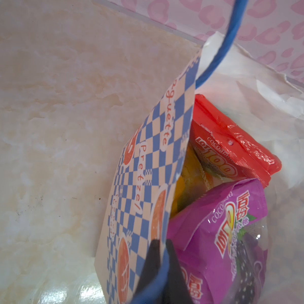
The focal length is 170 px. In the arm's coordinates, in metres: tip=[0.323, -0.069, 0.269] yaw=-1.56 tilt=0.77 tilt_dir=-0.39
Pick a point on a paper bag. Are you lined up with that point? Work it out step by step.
Paper bag: pixel (142, 171)
Where the gripper would land if it went straight down: (111, 210)
Gap right in the image ≈ -0.005 m (as if seen from straight overhead; perspective puts the point's pixel right of the landing spot)
Gap up in the image ≈ 0.043 m
Image right, in the arm's axes = (cos(yaw), sin(yaw)) = (cos(-1.56), sin(-1.56)) = (0.011, -1.000)
Image up, in the arm's axes = (-sin(yaw), cos(yaw)) = (1.000, 0.011)
Move = gap right * image right + gap up * image up = -0.005 * (0.011, -1.000) + 0.043 * (1.000, 0.011) = (0.043, 0.005) m
Target = tip + move = (0.323, -0.069) + (0.043, 0.005) = (0.366, -0.064) m
Distance to move = sqrt(0.043^2 + 0.005^2) = 0.043 m
Lined up (within 0.02 m)? 0.043 >= 0.02, so no
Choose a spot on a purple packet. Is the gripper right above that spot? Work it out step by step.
Purple packet: pixel (226, 231)
Where the gripper would land if it went straight down: (111, 210)
Gap right in the image ≈ 0.070 m
Gap up in the image ≈ -0.001 m
Image right, in the arm's axes = (cos(yaw), sin(yaw)) = (cos(-1.56), sin(-1.56)) = (0.011, -1.000)
Image up, in the arm's axes = (-sin(yaw), cos(yaw)) = (1.000, 0.011)
Move = gap right * image right + gap up * image up = 0.070 * (0.011, -1.000) + (-0.001) * (1.000, 0.011) = (0.000, -0.070) m
Target = tip + move = (0.323, -0.069) + (0.000, -0.070) = (0.323, -0.139) m
Distance to move = sqrt(0.000^2 + (-0.070)^2) = 0.070 m
Lined up (within 0.02 m)? 0.070 >= 0.02, so no
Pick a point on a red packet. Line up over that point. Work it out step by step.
Red packet: pixel (231, 139)
Where the gripper would land if it went straight down: (111, 210)
Gap right in the image ≈ 0.107 m
Gap up in the image ≈ 0.084 m
Image right, in the arm's axes = (cos(yaw), sin(yaw)) = (cos(-1.56), sin(-1.56)) = (0.011, -1.000)
Image up, in the arm's axes = (-sin(yaw), cos(yaw)) = (1.000, 0.011)
Move = gap right * image right + gap up * image up = 0.107 * (0.011, -1.000) + 0.084 * (1.000, 0.011) = (0.085, -0.106) m
Target = tip + move = (0.323, -0.069) + (0.085, -0.106) = (0.408, -0.175) m
Distance to move = sqrt(0.085^2 + (-0.106)^2) = 0.136 m
Lined up before moving (within 0.02 m)? 0.136 >= 0.02, so no
